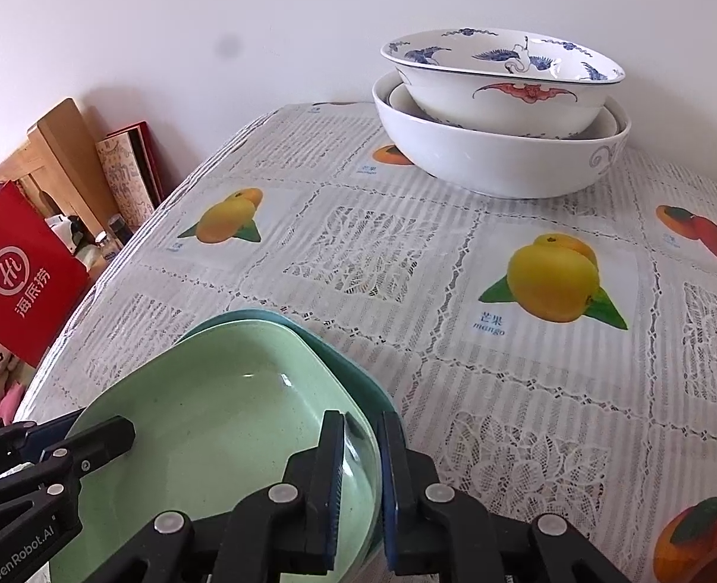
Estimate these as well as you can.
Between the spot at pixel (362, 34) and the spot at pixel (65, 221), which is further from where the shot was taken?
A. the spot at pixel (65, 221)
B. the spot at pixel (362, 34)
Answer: A
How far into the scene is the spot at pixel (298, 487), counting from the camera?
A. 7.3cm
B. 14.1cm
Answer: A
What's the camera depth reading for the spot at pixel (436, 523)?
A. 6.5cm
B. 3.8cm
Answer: A
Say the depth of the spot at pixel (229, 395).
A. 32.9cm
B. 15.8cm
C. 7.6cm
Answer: B
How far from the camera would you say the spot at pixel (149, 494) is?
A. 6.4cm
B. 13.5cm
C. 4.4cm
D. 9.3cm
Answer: B
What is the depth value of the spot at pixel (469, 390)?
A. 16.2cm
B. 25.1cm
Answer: A
